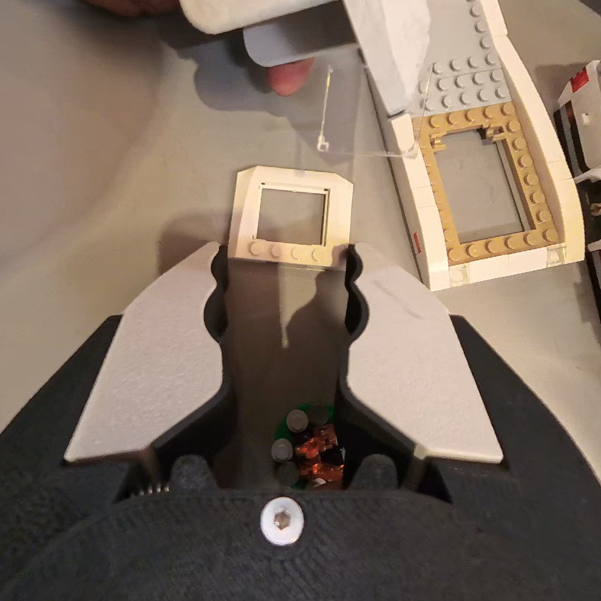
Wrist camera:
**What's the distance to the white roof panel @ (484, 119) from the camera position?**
15.1cm from the camera.

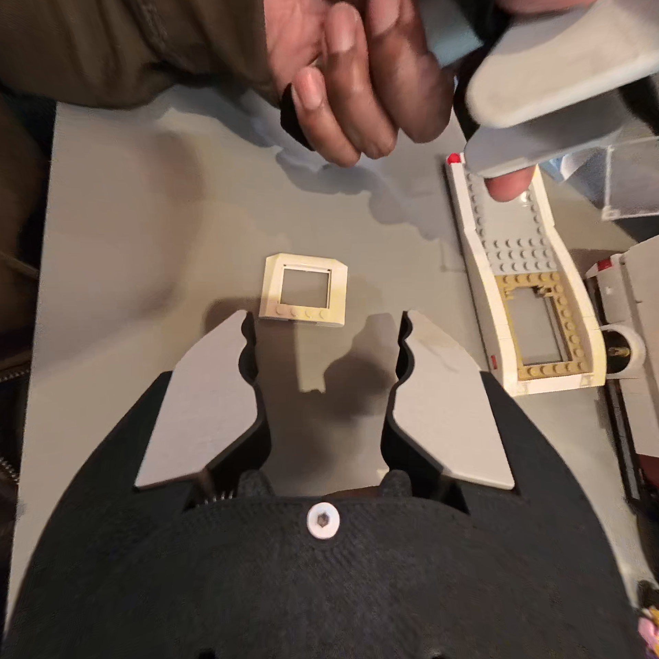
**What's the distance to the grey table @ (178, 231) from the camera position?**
16.2cm from the camera.

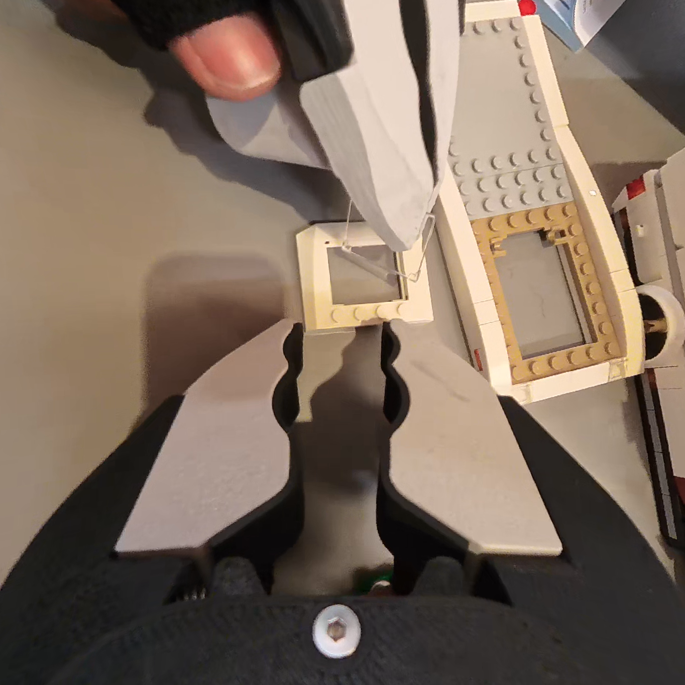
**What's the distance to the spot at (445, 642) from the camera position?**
4.8cm from the camera.

